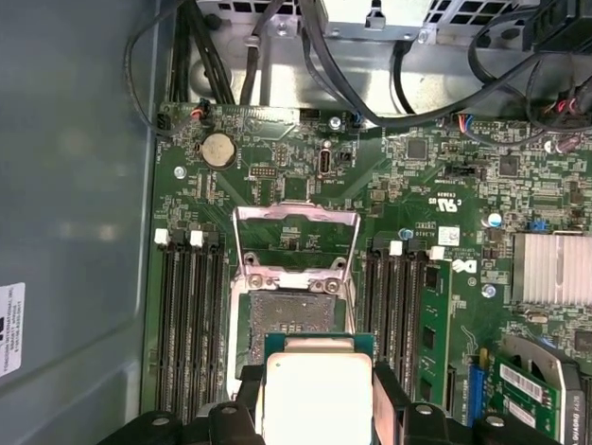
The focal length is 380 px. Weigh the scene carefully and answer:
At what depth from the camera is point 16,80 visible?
118mm

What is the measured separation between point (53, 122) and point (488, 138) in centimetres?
23.2

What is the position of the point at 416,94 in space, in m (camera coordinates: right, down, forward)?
(0.080, -0.085, 0.248)

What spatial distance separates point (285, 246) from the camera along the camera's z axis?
0.760 ft

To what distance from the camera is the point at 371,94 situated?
249 millimetres

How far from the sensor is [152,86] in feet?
0.74

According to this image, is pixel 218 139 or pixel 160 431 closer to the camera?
pixel 160 431

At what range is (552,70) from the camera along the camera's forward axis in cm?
23.1

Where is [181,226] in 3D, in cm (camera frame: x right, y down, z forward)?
(-7.1, 0.3, 23.1)

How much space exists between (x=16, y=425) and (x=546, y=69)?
320 mm

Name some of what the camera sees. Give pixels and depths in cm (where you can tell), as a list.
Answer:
- cpu cover [296, 215]
- green motherboard [280, 155]: 23.4 cm

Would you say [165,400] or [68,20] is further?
[165,400]

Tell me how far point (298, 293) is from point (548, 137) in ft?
0.60

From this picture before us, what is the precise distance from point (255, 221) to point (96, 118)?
0.10 metres

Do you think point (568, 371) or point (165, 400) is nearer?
point (568, 371)

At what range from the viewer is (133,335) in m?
0.22

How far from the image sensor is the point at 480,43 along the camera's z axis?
250mm

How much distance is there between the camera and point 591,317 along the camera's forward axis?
0.23 metres
